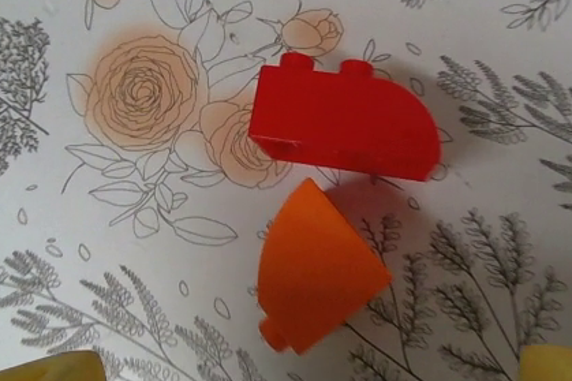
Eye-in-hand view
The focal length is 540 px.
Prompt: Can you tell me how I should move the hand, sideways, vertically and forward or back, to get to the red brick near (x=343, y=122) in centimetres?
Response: Reaching the red brick near (x=343, y=122) means the fingers travel 0.8 centimetres to the right, 2.7 centimetres up and 5.3 centimetres forward.

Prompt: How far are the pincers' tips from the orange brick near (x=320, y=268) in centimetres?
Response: Right now, the orange brick near (x=320, y=268) is 3.5 centimetres from the gripper tips.

